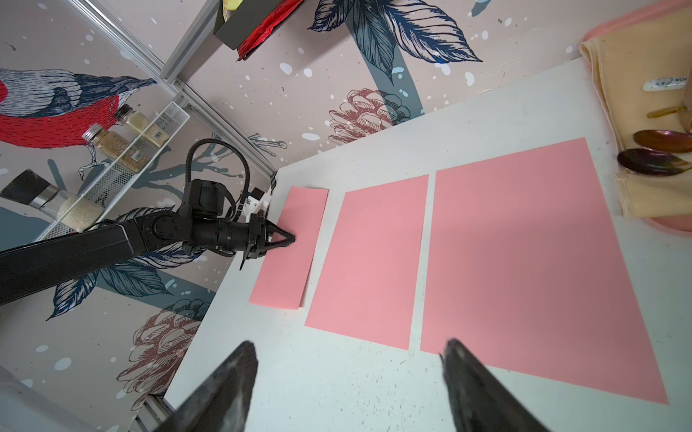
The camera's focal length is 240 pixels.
Depth estimate for the paper at x=529, y=293, please. Answer in m. Reply in plain English.
Answer: The camera is 0.285 m from the paper at x=529, y=293.
Please report the left/right offset of the paper at x=529, y=293 from the gripper. Answer in m. Reply in plain English.
Answer: I'd say 0.212 m right.
